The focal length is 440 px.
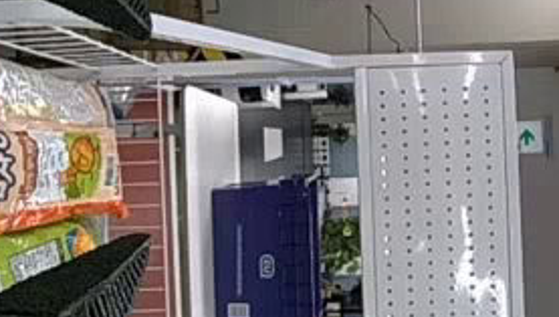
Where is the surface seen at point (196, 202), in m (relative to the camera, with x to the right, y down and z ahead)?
(-0.246, 0.132, 1.362)

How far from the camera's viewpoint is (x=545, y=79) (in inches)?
111.56

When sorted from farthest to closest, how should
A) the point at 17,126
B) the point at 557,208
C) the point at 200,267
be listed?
the point at 557,208, the point at 200,267, the point at 17,126

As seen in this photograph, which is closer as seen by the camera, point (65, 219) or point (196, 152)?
point (65, 219)

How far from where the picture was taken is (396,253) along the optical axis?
1.747 ft

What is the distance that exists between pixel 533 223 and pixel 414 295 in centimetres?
319.9

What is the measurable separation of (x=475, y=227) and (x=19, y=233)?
1.552ft

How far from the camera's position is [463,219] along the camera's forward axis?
0.521 meters

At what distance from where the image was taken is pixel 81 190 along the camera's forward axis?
0.411 metres

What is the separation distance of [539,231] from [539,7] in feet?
5.936

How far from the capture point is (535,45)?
2104 millimetres

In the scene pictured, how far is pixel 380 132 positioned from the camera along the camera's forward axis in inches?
20.65

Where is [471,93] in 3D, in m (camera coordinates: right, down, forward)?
(0.234, -0.079, 0.509)

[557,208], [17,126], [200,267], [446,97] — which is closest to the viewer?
[17,126]

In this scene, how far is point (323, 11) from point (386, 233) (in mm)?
1841

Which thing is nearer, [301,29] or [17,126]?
[17,126]

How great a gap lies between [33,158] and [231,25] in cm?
202.7

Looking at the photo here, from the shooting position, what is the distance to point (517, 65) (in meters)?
2.651

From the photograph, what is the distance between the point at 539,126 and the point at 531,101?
184mm

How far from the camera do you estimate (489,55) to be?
0.495 meters

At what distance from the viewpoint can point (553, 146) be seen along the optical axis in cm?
283.5

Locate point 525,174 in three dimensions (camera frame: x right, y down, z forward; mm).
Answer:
(1790, 119, 3026)

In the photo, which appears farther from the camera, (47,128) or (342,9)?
(342,9)
